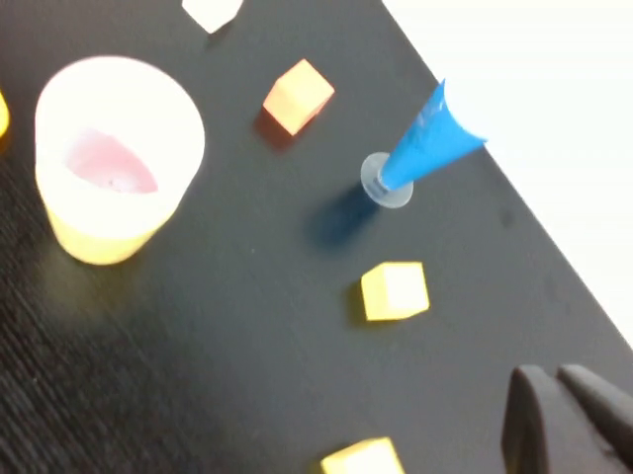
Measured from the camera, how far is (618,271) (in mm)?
595

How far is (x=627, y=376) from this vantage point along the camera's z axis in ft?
1.876

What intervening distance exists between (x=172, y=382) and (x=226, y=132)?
20.2 centimetres

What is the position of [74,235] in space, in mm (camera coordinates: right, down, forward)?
(-138, -5, 354)

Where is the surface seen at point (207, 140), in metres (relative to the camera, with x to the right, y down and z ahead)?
(-0.080, -0.082, 0.472)

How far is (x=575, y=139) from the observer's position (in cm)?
58.0

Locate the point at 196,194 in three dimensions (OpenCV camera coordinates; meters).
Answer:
(-0.085, -0.038, 0.453)

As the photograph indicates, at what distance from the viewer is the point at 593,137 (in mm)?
571

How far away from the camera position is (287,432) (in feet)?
1.380

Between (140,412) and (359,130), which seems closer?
(140,412)

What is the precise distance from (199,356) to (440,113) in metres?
0.234

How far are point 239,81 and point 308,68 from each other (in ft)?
0.192

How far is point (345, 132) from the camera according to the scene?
53.0 centimetres

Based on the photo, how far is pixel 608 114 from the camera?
55.7cm

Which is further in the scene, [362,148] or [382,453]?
[362,148]

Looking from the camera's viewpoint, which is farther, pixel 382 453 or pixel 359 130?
pixel 359 130

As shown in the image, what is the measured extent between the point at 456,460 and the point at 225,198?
272mm

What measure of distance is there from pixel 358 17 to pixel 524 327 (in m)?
0.332

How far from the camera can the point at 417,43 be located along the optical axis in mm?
608

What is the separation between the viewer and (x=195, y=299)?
425mm

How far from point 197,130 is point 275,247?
15.3cm
